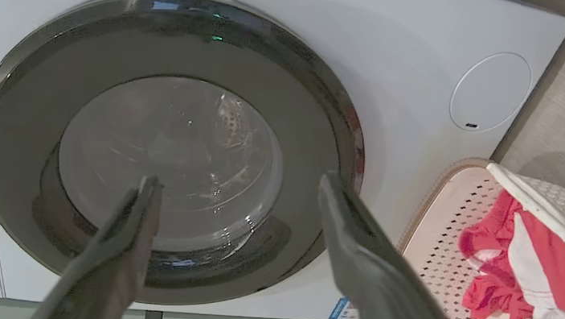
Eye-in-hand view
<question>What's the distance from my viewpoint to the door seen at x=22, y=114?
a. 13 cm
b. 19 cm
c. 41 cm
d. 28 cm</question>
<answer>c. 41 cm</answer>
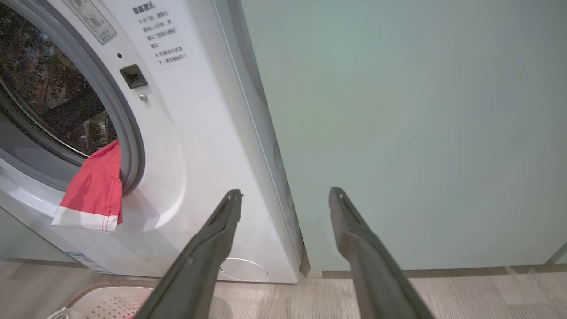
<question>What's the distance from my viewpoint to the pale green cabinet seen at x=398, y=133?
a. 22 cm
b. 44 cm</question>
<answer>a. 22 cm</answer>
